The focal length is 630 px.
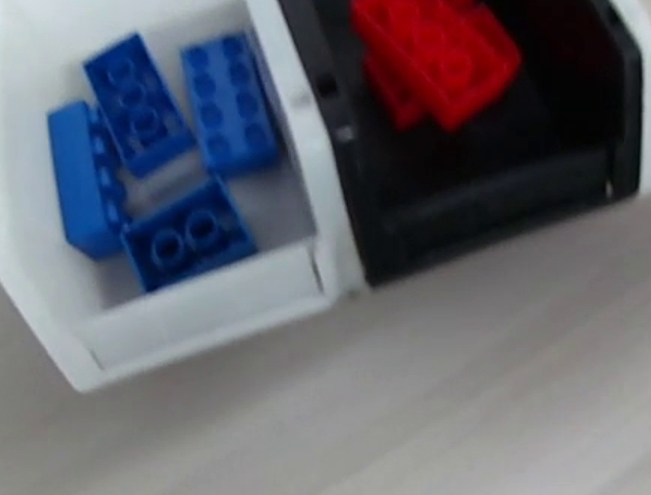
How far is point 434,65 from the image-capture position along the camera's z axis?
0.780ft

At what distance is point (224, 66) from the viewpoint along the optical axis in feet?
0.876

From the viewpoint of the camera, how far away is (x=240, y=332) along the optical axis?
0.744ft

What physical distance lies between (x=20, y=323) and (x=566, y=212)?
0.243m

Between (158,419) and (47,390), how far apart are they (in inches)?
2.20

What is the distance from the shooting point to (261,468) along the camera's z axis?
0.241m

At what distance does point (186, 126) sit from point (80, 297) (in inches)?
3.29

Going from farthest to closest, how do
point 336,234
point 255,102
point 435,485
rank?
point 255,102 > point 435,485 > point 336,234

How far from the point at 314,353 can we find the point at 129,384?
8.1 cm

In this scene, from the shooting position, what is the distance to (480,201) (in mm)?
221

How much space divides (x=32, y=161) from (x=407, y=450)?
190mm

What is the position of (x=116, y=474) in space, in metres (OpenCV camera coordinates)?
(-0.091, 0.095, 0.243)

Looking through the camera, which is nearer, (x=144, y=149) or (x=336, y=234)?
(x=336, y=234)

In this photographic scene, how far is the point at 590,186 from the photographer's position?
23.0 centimetres

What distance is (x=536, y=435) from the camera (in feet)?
0.781

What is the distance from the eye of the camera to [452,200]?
22.0 cm

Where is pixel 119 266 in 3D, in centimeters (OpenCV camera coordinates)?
(-9.0, 0.7, 26.3)

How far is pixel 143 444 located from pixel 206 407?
0.033 meters

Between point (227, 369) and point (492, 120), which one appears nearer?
point (227, 369)

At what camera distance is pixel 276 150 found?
0.847 feet

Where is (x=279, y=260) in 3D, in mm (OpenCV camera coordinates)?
(-16, 4, 218)

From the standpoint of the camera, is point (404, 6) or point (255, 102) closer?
point (404, 6)

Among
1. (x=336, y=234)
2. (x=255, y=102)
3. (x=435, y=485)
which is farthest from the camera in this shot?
(x=255, y=102)
